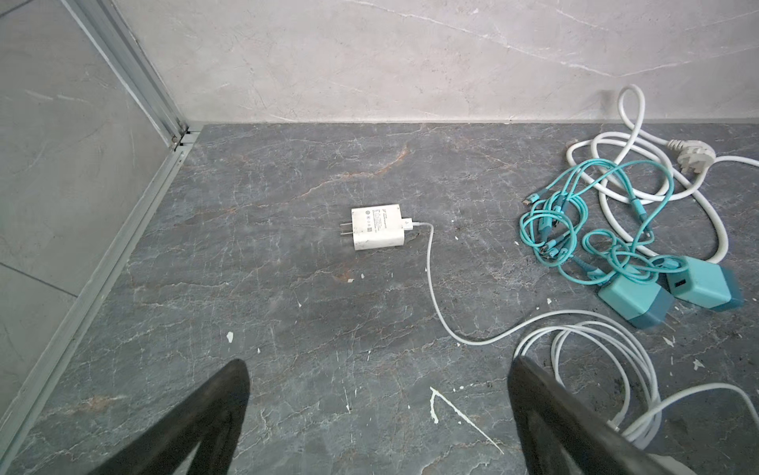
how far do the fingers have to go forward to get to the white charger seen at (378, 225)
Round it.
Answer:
21 centimetres
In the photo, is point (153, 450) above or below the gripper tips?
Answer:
below
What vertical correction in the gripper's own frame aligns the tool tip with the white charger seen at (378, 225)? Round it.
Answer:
5 centimetres down
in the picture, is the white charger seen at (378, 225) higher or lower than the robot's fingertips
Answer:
higher
